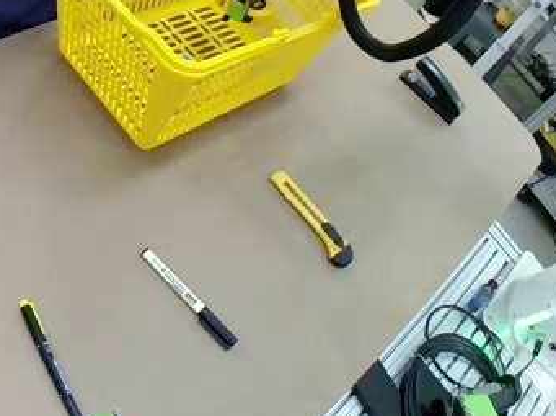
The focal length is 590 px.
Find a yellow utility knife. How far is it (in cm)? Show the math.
Location: (338, 250)
Edges: (280, 172), (348, 265)
Span in the image = √((348 − 280)² + (265 − 172)²) = 115 px
Actual span ≈ 14.4 cm
Depth = focal length × actual span / span in the image = 590 × 14.4 / 115 = 73.9 cm
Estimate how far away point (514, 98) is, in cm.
283.3
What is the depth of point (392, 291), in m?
0.73
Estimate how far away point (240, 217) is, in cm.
69.4
